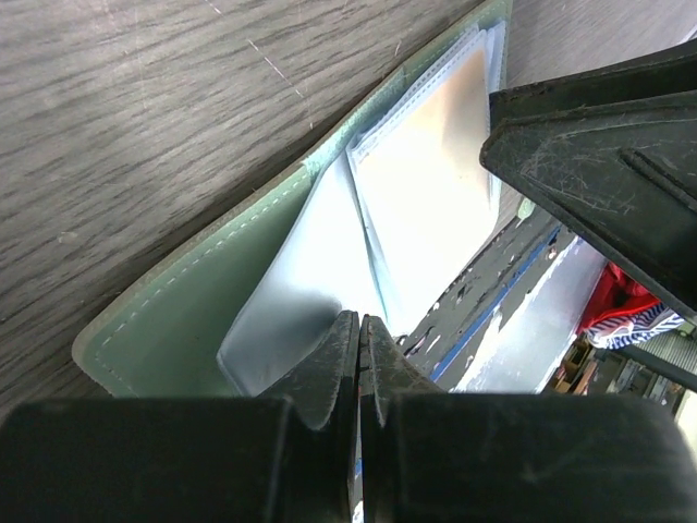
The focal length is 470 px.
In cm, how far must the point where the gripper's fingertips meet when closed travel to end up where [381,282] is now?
1.6

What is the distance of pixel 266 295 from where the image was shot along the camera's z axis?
11.3 centimetres

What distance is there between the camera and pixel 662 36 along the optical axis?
363 millimetres

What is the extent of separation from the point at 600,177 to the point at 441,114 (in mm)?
48

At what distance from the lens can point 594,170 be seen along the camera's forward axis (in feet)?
0.412

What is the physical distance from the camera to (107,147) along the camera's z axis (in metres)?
0.077

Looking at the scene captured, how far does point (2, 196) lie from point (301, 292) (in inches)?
2.70

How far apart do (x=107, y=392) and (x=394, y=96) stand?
98mm

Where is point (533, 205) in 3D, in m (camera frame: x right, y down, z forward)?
(0.111, -0.034, 0.278)

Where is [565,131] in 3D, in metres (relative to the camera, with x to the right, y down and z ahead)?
(0.057, -0.034, 0.121)

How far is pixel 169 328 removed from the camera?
0.316ft

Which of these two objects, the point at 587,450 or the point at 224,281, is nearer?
the point at 587,450

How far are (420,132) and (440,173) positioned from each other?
23 millimetres

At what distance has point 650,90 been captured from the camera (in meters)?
0.142

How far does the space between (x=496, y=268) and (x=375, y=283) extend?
143mm

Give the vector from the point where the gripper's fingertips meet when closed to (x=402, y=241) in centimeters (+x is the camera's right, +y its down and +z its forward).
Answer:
(1.5, -2.5, 0.6)

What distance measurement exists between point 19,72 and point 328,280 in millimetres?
83

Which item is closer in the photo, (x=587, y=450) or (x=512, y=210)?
(x=587, y=450)

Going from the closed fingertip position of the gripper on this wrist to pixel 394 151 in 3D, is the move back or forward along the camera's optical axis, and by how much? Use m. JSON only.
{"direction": "back", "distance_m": 0.020}

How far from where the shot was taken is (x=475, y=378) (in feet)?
1.111

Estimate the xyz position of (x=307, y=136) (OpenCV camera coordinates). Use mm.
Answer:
(-9, -29, 111)

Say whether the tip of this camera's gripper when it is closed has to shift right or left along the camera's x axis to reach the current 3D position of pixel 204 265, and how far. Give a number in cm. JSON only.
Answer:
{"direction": "left", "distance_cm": 3.2}

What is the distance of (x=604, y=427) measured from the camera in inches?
1.25

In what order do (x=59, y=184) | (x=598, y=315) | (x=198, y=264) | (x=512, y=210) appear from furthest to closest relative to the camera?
(x=598, y=315), (x=512, y=210), (x=198, y=264), (x=59, y=184)

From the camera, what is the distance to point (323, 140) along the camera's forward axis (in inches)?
4.43

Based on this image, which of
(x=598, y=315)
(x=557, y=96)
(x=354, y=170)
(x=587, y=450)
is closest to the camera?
(x=587, y=450)

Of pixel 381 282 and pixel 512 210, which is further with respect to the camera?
pixel 512 210
